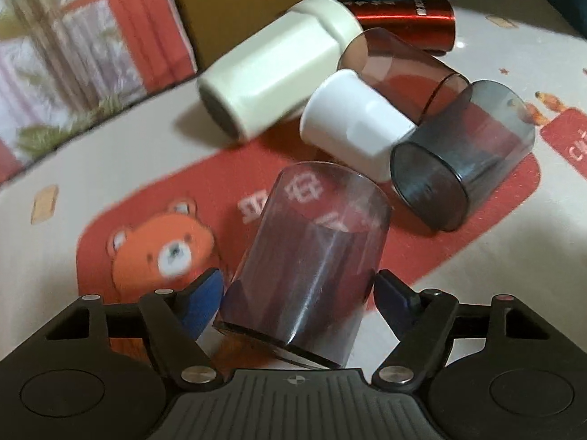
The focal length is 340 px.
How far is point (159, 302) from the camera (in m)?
0.092
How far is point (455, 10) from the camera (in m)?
0.411
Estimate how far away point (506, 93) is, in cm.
18.3
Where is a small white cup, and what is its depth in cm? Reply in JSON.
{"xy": [347, 120], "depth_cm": 20.9}
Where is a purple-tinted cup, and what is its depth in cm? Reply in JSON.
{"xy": [300, 290], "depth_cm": 12.2}
